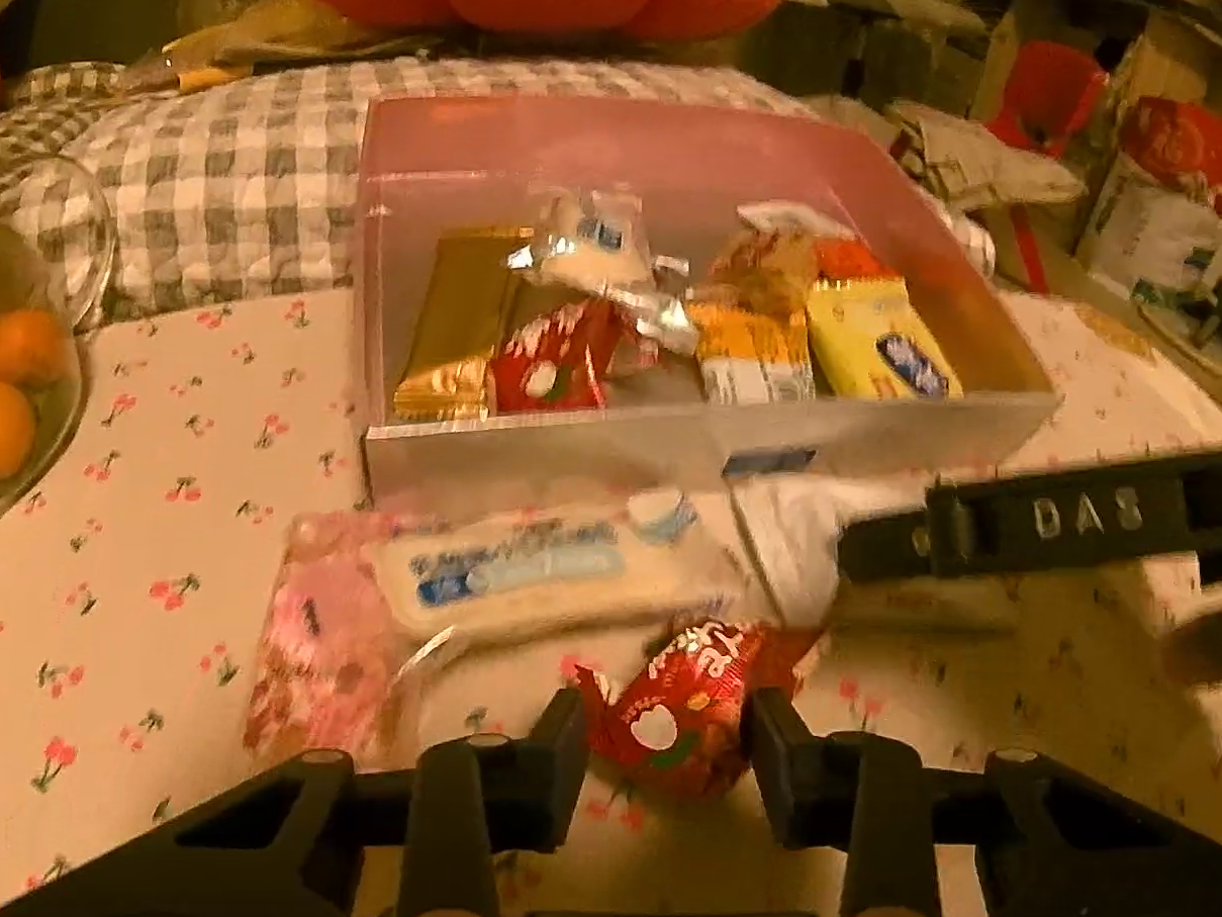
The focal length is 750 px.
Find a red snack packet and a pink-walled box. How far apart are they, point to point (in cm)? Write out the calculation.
Red snack packet: at (671, 729), depth ~ 14.8 cm
Pink-walled box: at (447, 163), depth ~ 31.0 cm
Difference in the image plane ~ 23.6 cm
Depth difference = 31.0 - 14.8 = 16.2 cm
Total distance = sqrt(difference in the image plane**2 + depth difference**2) = sqrt(23.6**2 + 16.2**2) = 28.6 cm
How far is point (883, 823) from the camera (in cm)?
7.9
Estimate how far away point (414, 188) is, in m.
0.304
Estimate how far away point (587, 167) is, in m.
0.333
